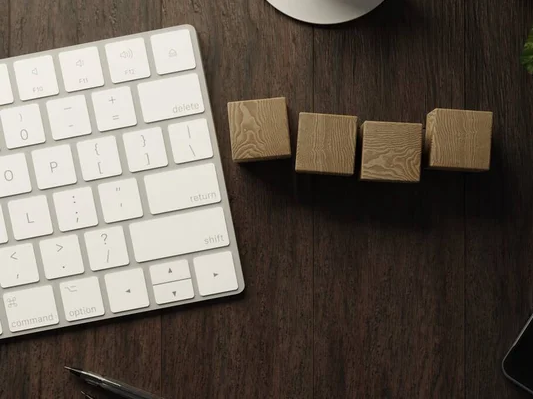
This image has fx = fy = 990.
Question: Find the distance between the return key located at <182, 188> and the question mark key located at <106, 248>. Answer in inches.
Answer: About 1.6 inches.

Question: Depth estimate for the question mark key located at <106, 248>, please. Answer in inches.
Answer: The question mark key located at <106, 248> sits about 16.0 inches away.

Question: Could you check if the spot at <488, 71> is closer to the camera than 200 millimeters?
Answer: No

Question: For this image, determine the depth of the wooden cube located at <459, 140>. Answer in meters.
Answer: About 0.396 meters from the camera.

